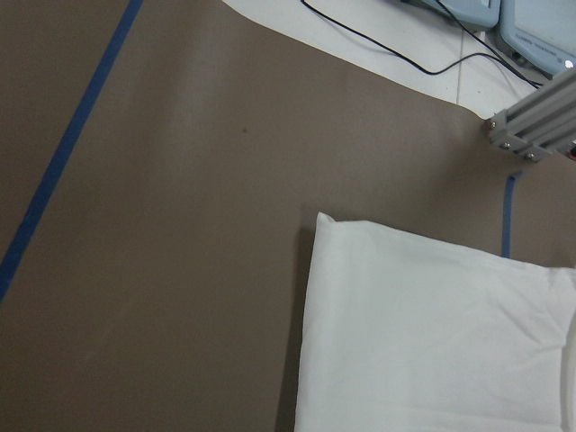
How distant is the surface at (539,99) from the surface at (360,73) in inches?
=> 7
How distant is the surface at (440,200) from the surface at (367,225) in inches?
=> 4
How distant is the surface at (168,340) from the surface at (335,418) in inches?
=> 5
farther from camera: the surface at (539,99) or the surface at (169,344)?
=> surface at (539,99)
